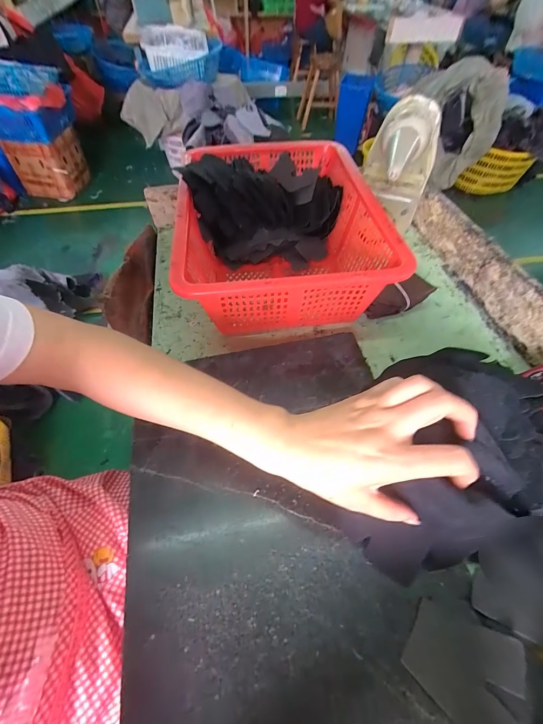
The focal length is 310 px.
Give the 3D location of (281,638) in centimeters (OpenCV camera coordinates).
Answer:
(0.8, 22.3, 24.7)

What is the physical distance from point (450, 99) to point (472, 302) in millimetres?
2131

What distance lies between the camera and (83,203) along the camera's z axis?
2171 mm

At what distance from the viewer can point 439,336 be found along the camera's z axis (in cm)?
46.8

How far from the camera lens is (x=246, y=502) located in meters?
0.307

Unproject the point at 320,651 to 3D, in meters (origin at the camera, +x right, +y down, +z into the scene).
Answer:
(0.039, 0.229, 0.242)

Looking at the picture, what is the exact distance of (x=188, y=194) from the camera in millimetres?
460

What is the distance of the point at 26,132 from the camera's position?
66.94 inches

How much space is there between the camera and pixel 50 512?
0.379 meters

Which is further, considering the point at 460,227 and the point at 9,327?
the point at 460,227

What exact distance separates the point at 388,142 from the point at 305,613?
23.73 inches

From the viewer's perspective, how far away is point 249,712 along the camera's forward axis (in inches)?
8.79

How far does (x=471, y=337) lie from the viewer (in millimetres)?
465

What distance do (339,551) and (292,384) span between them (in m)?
0.183

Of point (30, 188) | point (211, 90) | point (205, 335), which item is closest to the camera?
point (205, 335)

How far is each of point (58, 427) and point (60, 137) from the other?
73.64 inches

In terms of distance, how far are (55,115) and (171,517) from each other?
94.02 inches

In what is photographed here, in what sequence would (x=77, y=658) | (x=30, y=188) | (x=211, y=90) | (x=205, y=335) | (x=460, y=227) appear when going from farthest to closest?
(x=30, y=188) → (x=211, y=90) → (x=460, y=227) → (x=205, y=335) → (x=77, y=658)

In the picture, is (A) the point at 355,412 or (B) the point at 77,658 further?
(B) the point at 77,658

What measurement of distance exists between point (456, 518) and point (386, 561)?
83 mm

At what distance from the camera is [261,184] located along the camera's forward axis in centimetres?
49.2

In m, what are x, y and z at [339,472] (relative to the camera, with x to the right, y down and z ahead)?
(0.049, 0.080, 0.221)

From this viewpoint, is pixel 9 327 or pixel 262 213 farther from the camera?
pixel 262 213
